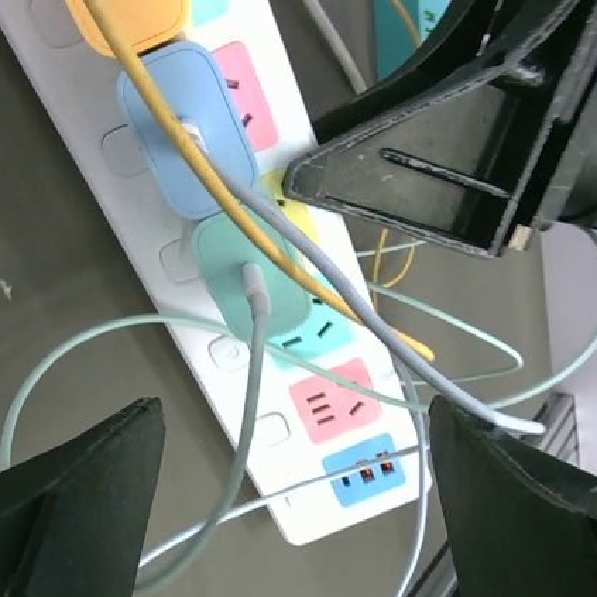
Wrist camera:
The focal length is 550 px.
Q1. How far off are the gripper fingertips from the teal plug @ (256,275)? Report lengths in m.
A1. 0.040

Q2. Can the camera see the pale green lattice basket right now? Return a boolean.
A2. False

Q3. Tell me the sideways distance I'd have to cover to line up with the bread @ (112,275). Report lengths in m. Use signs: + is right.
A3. Bread not visible.

